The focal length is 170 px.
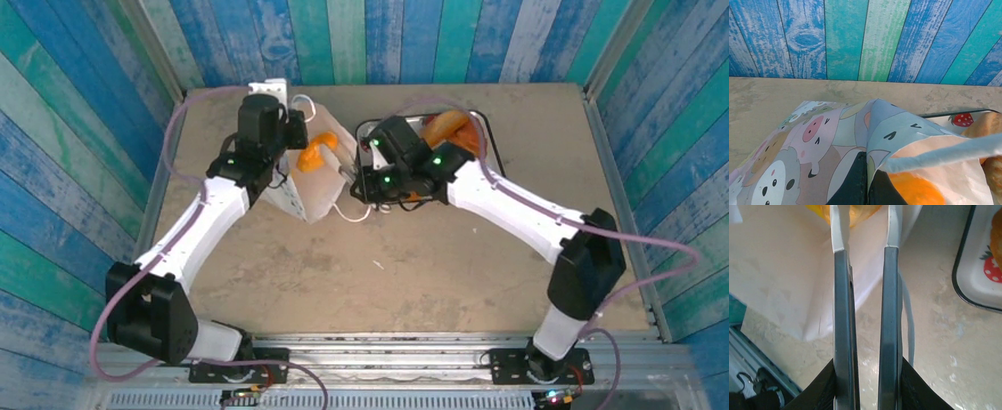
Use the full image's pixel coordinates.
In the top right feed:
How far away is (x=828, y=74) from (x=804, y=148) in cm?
37.1

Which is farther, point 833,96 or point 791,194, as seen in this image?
point 833,96

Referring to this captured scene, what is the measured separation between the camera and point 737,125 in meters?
0.364

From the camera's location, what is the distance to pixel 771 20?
0.369 m

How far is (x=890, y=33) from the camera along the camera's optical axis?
42.2cm

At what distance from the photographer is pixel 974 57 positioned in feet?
1.648

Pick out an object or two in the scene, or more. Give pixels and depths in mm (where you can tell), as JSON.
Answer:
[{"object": "orange pastry", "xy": [916, 192]}, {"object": "animal-print paper bag", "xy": [814, 141], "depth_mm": 155}, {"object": "table", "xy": [767, 98], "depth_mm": 420}]

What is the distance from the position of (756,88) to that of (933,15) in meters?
0.483

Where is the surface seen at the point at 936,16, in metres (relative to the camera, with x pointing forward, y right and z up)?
(0.399, 0.169, 0.207)

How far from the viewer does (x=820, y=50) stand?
0.438 m

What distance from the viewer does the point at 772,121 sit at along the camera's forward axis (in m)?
0.383

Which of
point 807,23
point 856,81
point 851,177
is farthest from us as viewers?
point 856,81

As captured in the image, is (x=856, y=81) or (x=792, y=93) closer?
(x=792, y=93)

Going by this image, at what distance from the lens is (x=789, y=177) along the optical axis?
0.140 metres

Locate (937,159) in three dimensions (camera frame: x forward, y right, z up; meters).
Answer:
(0.102, 0.044, -0.035)

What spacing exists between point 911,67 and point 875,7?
0.211 meters

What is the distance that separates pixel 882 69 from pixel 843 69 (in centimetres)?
11.8

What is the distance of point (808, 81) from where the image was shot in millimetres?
476
